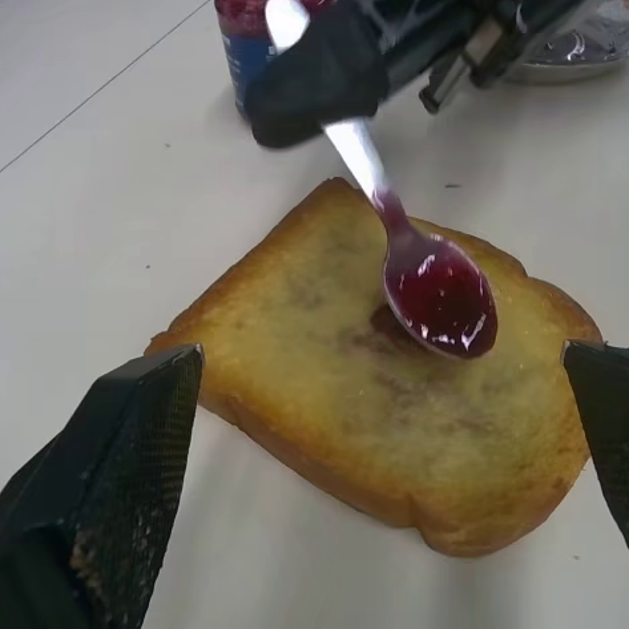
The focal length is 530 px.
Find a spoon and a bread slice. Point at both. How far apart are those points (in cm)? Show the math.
Spoon: at (435, 286), depth ≈ 15.9 cm
Bread slice: at (464, 452), depth ≈ 15.2 cm
Gap across the image ≈ 4.9 cm
Depth gap = 15.9 − 15.2 = 0.7 cm
Straight-line distance = √(gap across the image² + depth gap²) = √(4.9² + 0.7²) = 4.9 cm
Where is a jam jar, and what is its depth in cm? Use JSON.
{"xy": [249, 47], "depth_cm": 24.7}
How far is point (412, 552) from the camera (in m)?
0.17
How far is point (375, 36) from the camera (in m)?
0.14
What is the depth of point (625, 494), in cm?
8.1
